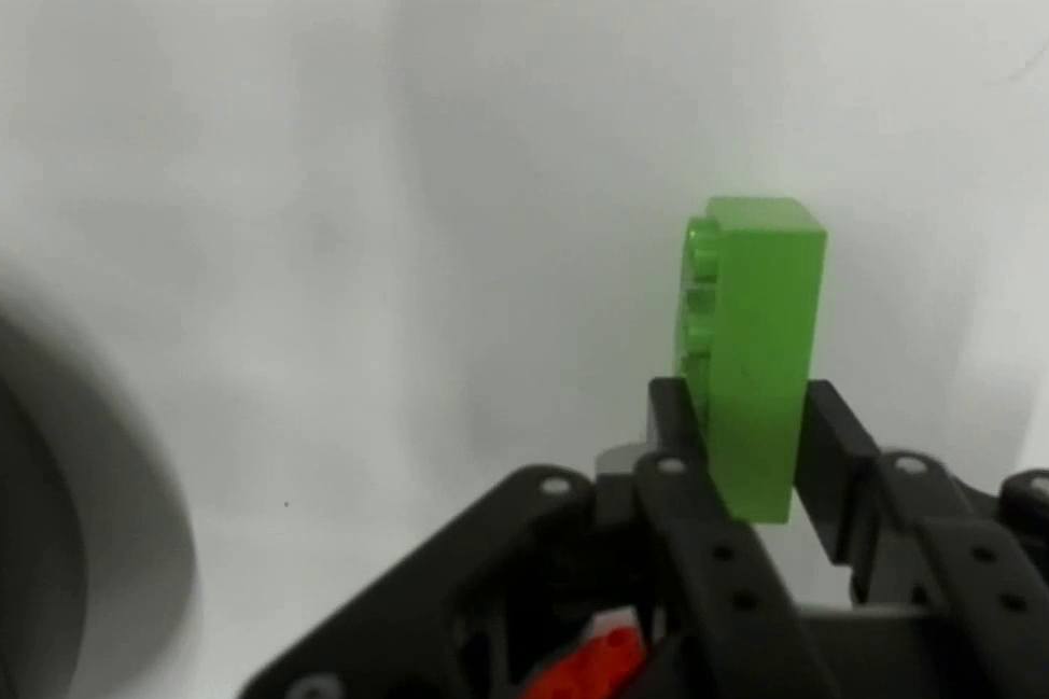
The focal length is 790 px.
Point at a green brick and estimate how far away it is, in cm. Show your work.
Location: (754, 242)
Edge pixels: (676, 348), (809, 365)
Span in pixels = sqrt((809 - 676)**2 + (365 - 348)**2) = 134 px
True span ~ 2.6 cm
Distance from the camera = focal length * true span / span in pixels = 790 * 2.6 / 134 = 15.3 cm
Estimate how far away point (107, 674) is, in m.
0.235
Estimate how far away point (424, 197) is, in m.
0.175
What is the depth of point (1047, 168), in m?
0.169
